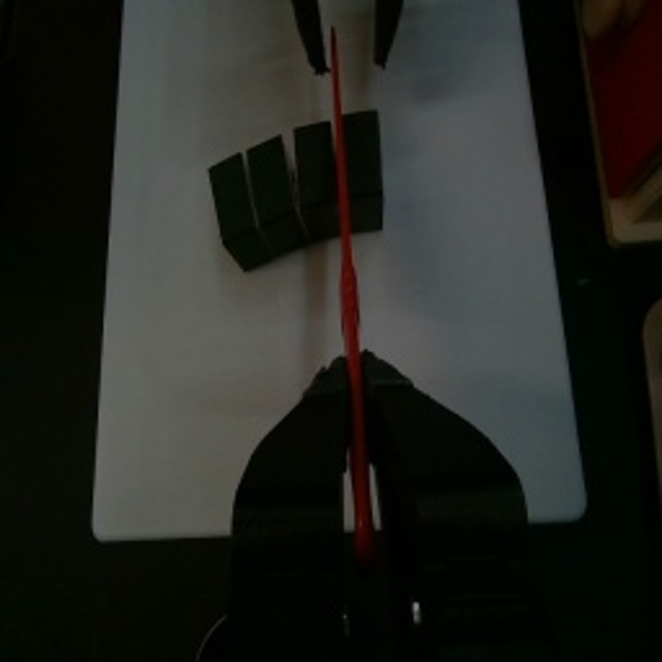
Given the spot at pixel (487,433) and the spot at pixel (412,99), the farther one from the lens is the spot at pixel (412,99).
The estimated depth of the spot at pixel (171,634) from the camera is 21.6 centimetres.
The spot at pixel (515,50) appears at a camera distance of 24.9 centimetres.
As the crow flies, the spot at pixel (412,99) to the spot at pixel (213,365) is 17.3 centimetres.
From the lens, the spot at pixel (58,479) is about 23.9 centimetres away.
